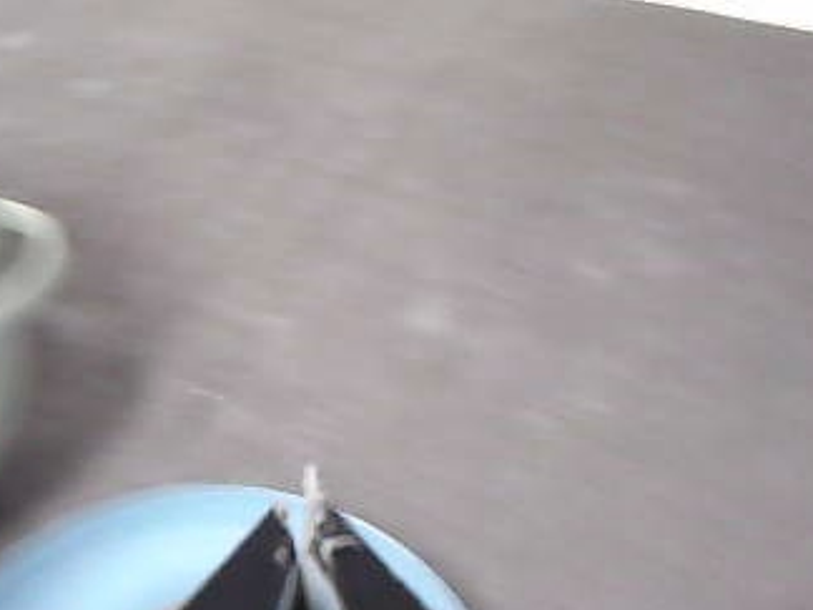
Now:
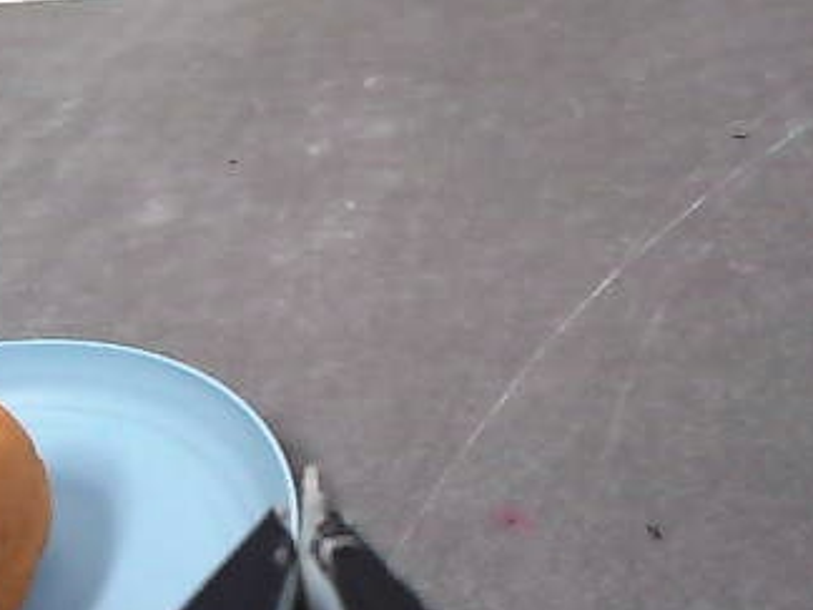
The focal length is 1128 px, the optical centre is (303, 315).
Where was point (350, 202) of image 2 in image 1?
[616, 366]
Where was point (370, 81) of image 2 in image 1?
[673, 187]
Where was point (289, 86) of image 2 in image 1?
[587, 170]
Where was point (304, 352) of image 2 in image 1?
[541, 556]
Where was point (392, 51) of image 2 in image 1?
[700, 146]
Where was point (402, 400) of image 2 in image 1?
out of view
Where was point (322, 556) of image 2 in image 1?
on the gripper
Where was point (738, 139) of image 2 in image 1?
out of view
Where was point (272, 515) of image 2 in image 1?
on the gripper
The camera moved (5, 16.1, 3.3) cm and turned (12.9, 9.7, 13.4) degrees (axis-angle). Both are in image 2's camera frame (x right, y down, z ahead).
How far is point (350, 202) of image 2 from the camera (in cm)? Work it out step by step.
Match in image 1: (616, 366)
Lens distortion: small
Without the rotation = (616, 366) rotated by (-12.9, -9.7, -13.4) degrees = (458, 567)
Parallax in y = 567 - 202 = 365 px
Pixels from centre = 567 - 315 = 252 px
Depth = (focal length × move down - pixels from centre × move ahead) / parallax = (1128 × 16.1 - 252 × 3.3) / 365 = (18160.8 - 831.6) / 365 = 17329.2 / 365 = 47.5 cm
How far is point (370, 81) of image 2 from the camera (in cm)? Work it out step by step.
Match in image 1: (673, 187)
Lens distortion: small
Without the rotation = (673, 187) rotated by (-12.9, -9.7, -13.4) degrees = (461, 383)
Parallax in y = 383 - 81 = 302 px
Pixels from centre = 383 - 315 = 68 px
Depth = (focal length × move down - pixels from centre × move ahead) / parallax = (1128 × 16.1 - 68 × 3.3) / 302 = (18160.8 - 224.4) / 302 = 17936.4 / 302 = 59.4 cm
